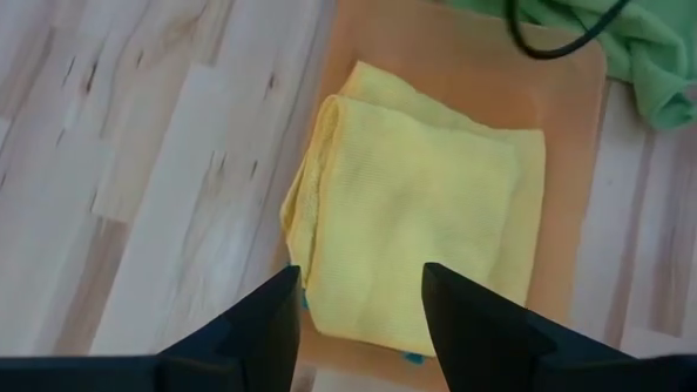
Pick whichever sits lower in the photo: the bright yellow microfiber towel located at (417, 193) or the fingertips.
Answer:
The fingertips are lower in the photo.
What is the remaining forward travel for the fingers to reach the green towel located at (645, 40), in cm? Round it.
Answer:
23 cm or so.
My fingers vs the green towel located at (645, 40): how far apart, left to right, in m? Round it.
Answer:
For the green towel located at (645, 40): 0.24 m right.
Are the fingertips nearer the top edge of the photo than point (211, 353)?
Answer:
Yes.
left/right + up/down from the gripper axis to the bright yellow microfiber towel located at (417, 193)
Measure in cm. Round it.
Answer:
In gripper coordinates, pointing the fingers straight at the bright yellow microfiber towel located at (417, 193) calls for a shift of 5 cm right and 2 cm down.
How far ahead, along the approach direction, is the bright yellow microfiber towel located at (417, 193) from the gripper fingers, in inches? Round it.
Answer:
6 in in the pointing direction.
